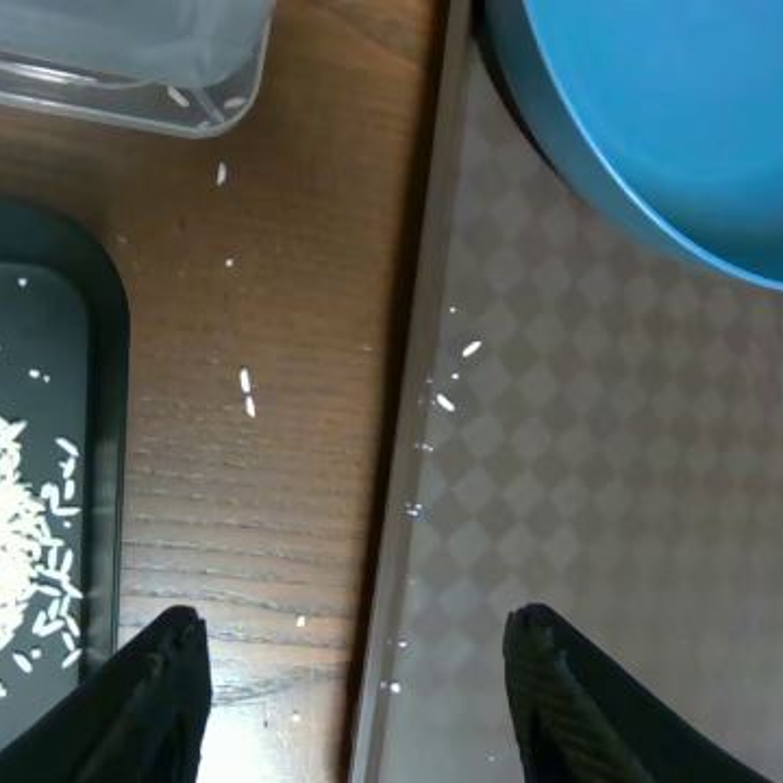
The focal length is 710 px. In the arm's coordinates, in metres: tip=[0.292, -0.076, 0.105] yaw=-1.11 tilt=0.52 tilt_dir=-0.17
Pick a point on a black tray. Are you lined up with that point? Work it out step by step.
Black tray: pixel (1, 270)
Going straight down, the gripper lands at: (217, 492)
Error right in the picture ~ -0.057 m
Error up in the picture ~ 0.062 m
Picture right, in the arm's axes = (cos(yaw), sin(yaw)) = (cos(-1.11), sin(-1.11)) = (0.445, -0.896)
Picture up, in the arm's axes = (-sin(yaw), cos(yaw)) = (0.896, 0.445)
Move = error right * picture right + error up * picture up = -0.057 * (0.445, -0.896) + 0.062 * (0.896, 0.445) = (0.030, 0.079) m
Goal = tip + move = (0.292, -0.076) + (0.030, 0.079) = (0.322, 0.003) m
Distance to move = sqrt(0.030**2 + 0.079**2) = 0.085 m
Lined up (within 0.02 m)? 0.085 >= 0.02, so no
